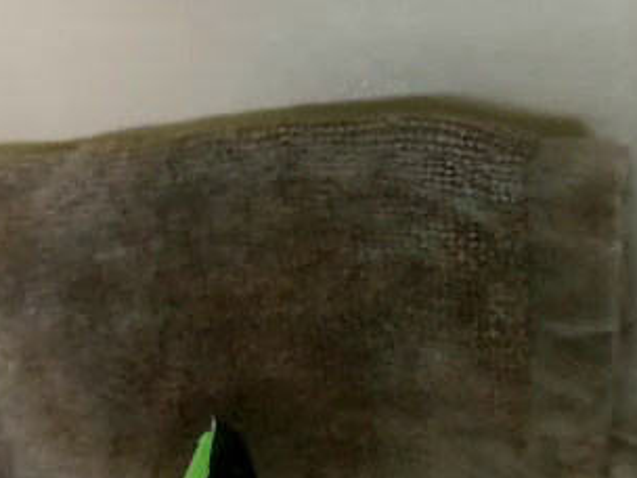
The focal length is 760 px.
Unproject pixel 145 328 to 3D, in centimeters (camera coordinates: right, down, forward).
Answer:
(-3.5, 1.8, 15.1)

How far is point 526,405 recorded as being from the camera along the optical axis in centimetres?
13.8

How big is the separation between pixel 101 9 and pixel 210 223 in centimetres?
4.8

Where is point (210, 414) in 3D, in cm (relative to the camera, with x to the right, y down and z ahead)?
(-2.3, 3.6, 15.4)

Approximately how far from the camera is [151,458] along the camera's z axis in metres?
0.160

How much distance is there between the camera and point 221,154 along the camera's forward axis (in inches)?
5.41

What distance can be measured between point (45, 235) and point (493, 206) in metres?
0.088

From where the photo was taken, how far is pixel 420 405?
0.472 feet

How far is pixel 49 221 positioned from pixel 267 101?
0.050 metres

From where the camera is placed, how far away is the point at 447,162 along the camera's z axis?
128 mm

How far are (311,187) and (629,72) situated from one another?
62 mm

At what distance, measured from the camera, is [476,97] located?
136mm

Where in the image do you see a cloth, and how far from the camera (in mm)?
(283, 326), 145 mm

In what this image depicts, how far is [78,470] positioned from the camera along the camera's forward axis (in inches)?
6.52

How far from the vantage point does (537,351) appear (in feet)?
0.439
